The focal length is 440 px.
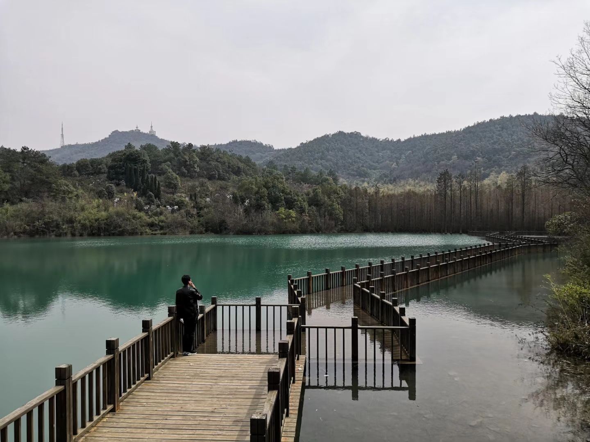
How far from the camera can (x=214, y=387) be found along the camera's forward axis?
5773 mm

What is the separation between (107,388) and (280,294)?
476 inches

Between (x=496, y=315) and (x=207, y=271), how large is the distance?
54.2 feet

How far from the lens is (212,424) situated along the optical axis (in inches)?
185

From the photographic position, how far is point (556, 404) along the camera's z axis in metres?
6.12

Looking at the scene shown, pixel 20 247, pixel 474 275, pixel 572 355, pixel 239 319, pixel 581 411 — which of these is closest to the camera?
pixel 581 411

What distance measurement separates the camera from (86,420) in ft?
15.1

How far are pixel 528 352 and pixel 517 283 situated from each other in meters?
10.5

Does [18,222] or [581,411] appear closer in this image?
[581,411]

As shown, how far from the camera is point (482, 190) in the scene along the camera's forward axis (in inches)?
2399

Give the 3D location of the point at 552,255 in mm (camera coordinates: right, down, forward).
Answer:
(17644, 2376, 29922)

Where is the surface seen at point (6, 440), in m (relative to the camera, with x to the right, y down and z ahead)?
(-2.30, 1.75, 3.48)

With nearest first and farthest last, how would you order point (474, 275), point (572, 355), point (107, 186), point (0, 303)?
point (572, 355) < point (0, 303) < point (474, 275) < point (107, 186)

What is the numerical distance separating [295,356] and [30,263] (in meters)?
28.8

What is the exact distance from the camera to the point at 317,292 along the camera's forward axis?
15711 millimetres

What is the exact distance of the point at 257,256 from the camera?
1297 inches

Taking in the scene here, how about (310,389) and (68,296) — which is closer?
(310,389)

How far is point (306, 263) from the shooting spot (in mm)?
28031

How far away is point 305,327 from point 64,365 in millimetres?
4290

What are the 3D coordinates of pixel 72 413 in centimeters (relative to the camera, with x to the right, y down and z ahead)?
(-214, 185, 418)

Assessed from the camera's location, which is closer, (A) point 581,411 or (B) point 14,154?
(A) point 581,411

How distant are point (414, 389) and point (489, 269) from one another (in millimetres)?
18033

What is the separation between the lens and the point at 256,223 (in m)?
64.9
